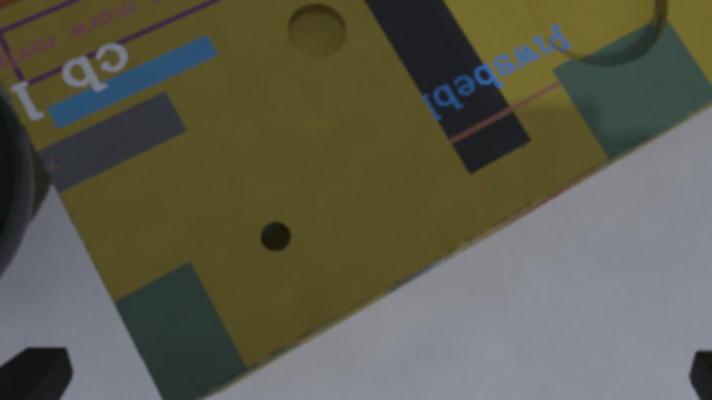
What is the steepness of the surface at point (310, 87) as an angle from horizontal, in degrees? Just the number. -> 0
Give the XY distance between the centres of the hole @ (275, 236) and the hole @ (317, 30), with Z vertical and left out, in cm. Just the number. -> 5
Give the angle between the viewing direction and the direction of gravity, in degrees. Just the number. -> 13
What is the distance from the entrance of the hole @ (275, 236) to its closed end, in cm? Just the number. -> 1
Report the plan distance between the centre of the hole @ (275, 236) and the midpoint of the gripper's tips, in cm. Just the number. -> 3
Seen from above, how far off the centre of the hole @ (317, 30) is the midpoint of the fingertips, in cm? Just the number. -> 7
